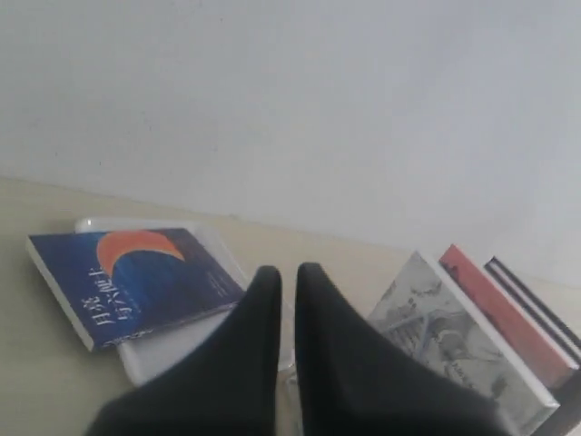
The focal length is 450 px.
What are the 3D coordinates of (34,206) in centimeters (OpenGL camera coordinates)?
(-30.7, -1.1, -54.6)

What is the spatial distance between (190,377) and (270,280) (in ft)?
0.133

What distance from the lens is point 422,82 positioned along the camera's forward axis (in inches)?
28.20

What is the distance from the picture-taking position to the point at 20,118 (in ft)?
1.772

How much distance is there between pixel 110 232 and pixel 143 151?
13.9cm

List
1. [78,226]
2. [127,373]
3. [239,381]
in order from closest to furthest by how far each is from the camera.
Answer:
[239,381] → [127,373] → [78,226]

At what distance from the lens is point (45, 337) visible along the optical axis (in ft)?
1.301

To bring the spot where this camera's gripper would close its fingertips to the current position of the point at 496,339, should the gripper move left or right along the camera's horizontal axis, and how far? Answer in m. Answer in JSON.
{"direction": "right", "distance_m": 0.139}

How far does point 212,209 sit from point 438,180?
43.9 centimetres

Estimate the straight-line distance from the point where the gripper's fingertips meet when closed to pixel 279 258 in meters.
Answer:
0.584

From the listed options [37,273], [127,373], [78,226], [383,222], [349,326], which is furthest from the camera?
[383,222]

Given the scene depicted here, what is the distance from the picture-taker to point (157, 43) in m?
0.546

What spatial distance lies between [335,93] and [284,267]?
27.5 cm

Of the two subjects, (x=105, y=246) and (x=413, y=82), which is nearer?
(x=105, y=246)

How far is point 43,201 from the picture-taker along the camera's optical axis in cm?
56.2

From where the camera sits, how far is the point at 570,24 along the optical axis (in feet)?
2.472

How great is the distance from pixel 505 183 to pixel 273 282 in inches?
37.38

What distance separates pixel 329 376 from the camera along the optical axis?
0.065 metres

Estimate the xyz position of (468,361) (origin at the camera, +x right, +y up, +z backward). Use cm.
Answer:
(12.6, -11.4, -31.5)

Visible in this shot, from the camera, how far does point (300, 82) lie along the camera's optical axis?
640mm

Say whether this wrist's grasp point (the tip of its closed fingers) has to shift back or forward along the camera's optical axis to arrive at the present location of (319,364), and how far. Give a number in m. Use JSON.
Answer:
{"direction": "back", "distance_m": 0.044}

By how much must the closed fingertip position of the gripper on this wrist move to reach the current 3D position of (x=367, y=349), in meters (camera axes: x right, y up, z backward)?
(0.011, 0.007, 0.045)

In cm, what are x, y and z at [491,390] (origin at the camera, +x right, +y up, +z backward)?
(13.4, -12.7, -29.9)

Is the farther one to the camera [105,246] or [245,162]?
[245,162]

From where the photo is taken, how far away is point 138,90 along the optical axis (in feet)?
1.868

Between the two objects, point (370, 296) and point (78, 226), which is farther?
point (370, 296)
